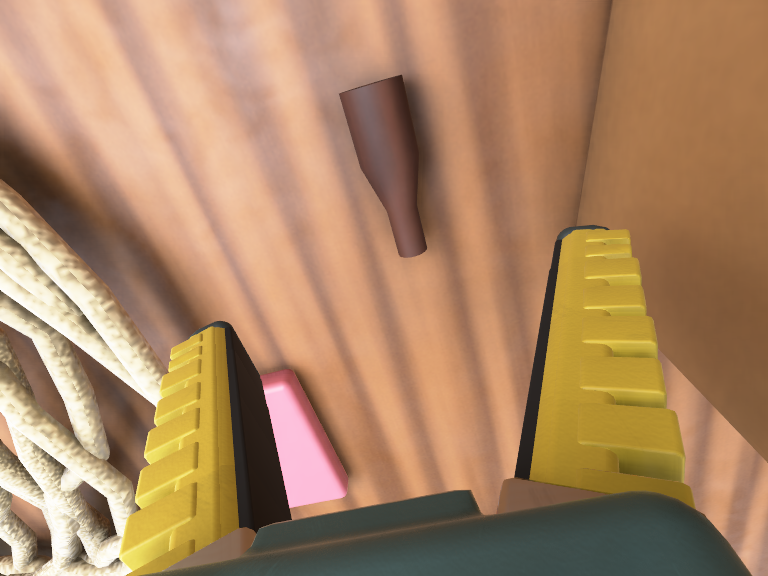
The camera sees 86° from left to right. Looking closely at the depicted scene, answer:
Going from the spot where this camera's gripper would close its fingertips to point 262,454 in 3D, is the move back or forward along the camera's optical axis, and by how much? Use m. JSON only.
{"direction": "back", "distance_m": 0.042}

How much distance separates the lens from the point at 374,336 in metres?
0.272

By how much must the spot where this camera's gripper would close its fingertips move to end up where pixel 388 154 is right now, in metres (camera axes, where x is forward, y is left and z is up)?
(0.049, 0.001, 0.069)

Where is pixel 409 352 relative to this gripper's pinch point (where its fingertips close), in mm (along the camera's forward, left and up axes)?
(137, -14, -35)

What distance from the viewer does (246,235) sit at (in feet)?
0.786

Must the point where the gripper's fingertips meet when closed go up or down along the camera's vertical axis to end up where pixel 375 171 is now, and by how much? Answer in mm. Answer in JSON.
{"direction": "up", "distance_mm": 63}

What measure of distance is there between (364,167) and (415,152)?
0.083ft

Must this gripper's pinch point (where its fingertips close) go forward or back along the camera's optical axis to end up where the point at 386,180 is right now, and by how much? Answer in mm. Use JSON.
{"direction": "forward", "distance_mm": 56}

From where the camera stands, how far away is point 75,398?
25.5 cm

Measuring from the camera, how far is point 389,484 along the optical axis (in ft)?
1.116

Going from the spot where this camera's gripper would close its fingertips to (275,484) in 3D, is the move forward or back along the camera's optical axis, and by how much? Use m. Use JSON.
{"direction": "back", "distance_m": 0.043}

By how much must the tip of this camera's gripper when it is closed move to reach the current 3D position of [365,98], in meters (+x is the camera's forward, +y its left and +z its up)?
(0.038, 0.011, 0.090)

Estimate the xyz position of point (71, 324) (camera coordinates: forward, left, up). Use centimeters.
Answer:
(21.1, 16.0, -1.9)

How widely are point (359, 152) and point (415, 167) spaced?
28mm

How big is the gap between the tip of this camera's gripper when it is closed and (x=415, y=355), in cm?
14.4

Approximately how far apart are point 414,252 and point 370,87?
0.269 feet

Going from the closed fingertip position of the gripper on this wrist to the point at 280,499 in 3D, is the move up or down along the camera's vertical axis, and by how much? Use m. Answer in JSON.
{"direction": "down", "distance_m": 0.040}

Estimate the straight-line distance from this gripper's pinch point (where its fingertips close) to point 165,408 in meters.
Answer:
0.072

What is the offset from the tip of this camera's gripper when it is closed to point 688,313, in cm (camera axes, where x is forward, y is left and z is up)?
(0.1, -10.1, 0.0)

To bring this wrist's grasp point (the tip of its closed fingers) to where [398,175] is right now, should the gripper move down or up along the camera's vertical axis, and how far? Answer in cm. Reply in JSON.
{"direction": "up", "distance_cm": 6.1}
